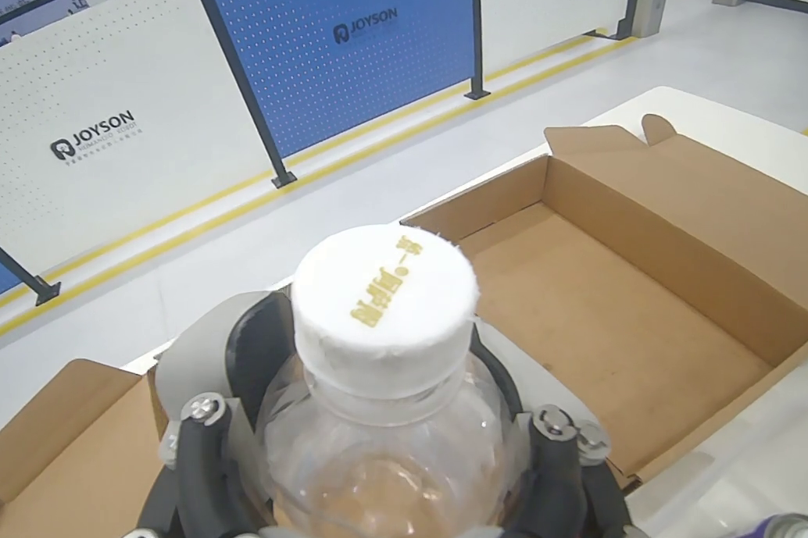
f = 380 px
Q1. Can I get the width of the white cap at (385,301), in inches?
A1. 1.5 inches

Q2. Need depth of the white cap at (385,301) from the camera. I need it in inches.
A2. 3.1 inches

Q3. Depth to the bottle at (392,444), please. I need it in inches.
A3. 3.6 inches

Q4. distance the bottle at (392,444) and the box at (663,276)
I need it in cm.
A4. 41.1 centimeters

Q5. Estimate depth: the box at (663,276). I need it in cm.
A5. 37.5 centimeters

